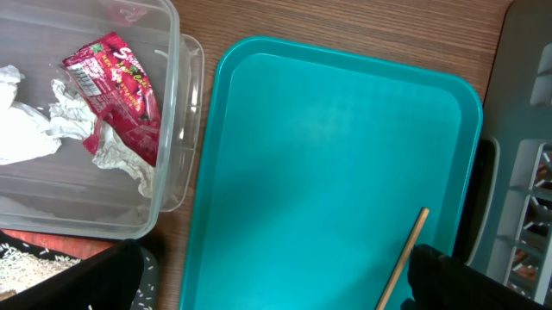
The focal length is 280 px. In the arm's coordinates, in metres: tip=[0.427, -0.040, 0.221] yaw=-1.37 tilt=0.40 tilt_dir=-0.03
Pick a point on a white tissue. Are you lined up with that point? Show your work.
White tissue: pixel (28, 143)
Where the gripper would land: (257, 172)
Offset right in the image ≈ -0.230 m
Offset up in the image ≈ 0.034 m
Image right, in the arm's axes = (cos(yaw), sin(yaw)) = (cos(-1.37), sin(-1.37)) = (0.199, -0.980)
Image up, in the arm's axes = (-sin(yaw), cos(yaw)) = (0.980, 0.199)
Move = offset right × image right + offset up × image up = -0.230 × (0.199, -0.980) + 0.034 × (0.980, 0.199) = (-0.012, 0.232) m
New position = tip + move = (0.427, -0.040) + (-0.012, 0.232) = (0.415, 0.192) m
Distance to move = √((-0.012)² + 0.232²) = 0.232 m
Lined up (within 0.02 m)? 0.232 ≥ 0.02, so no
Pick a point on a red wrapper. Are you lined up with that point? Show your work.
Red wrapper: pixel (104, 68)
Where the gripper would land: (257, 172)
Offset right in the image ≈ -0.149 m
Offset up in the image ≈ 0.107 m
Image right, in the arm's axes = (cos(yaw), sin(yaw)) = (cos(-1.37), sin(-1.37)) = (0.199, -0.980)
Image up, in the arm's axes = (-sin(yaw), cos(yaw)) = (0.980, 0.199)
Move = offset right × image right + offset up × image up = -0.149 × (0.199, -0.980) + 0.107 × (0.980, 0.199) = (0.075, 0.167) m
New position = tip + move = (0.427, -0.040) + (0.075, 0.167) = (0.502, 0.127) m
Distance to move = √(0.075² + 0.167²) = 0.183 m
Lined up (within 0.02 m)? 0.183 ≥ 0.02, so no
